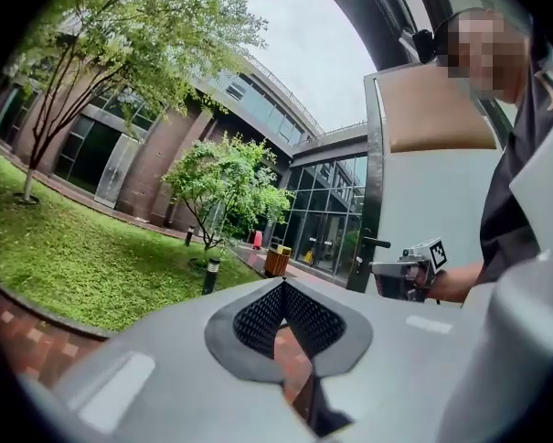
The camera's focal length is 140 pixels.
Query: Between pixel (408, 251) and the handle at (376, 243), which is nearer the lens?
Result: pixel (408, 251)
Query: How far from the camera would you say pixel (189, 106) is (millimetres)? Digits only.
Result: 4301
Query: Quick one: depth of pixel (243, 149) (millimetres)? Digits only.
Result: 2554
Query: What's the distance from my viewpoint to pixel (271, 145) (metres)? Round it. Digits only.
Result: 6.98
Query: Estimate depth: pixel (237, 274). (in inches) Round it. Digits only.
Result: 109
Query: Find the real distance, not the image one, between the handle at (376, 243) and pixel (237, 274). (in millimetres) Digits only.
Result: 2798
